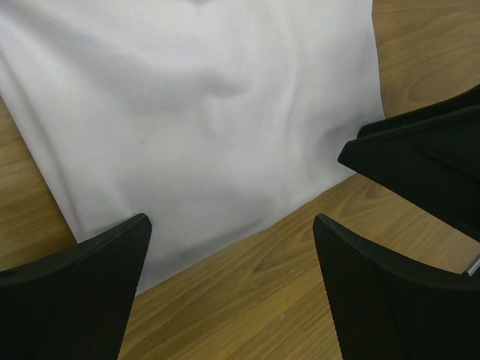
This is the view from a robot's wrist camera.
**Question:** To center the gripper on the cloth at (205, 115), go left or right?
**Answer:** Confirmed: left.

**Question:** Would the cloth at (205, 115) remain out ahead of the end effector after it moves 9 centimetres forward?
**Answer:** No.

